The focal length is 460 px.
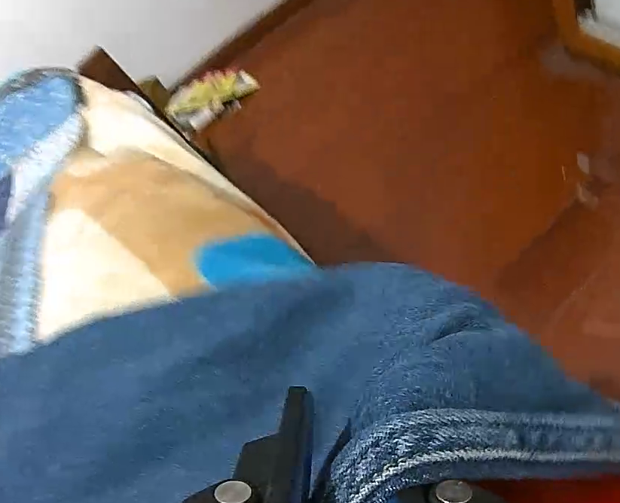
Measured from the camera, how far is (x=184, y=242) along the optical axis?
22.4cm

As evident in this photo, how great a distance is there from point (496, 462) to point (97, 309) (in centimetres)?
18.3

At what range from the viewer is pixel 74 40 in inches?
47.87

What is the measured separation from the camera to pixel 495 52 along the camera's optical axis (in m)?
0.93

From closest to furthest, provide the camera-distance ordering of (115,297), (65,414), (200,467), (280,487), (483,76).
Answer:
(280,487) < (200,467) < (65,414) < (115,297) < (483,76)

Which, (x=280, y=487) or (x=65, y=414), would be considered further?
(x=65, y=414)

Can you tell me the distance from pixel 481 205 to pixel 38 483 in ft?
2.43

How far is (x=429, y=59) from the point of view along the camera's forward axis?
3.324 feet

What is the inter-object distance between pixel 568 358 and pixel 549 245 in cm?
18.3

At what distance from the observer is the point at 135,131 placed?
16.99 inches

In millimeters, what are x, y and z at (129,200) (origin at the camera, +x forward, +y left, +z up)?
(262, 108, 31)

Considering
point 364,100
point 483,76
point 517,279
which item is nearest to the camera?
point 517,279

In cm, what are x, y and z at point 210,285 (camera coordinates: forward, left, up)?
(19.6, 4.3, -1.4)

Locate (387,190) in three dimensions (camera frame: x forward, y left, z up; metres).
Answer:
(0.860, -0.144, 0.115)

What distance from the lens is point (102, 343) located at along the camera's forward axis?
17.7cm

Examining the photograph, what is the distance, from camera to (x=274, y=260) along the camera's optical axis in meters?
0.22

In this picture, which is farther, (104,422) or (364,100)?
(364,100)

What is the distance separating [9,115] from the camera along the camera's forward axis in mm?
592

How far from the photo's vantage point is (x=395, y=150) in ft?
2.98

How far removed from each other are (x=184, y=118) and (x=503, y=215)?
95.6 cm

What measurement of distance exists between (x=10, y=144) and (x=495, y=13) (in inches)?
42.83

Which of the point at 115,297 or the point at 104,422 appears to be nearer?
the point at 104,422

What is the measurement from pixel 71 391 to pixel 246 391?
78 mm
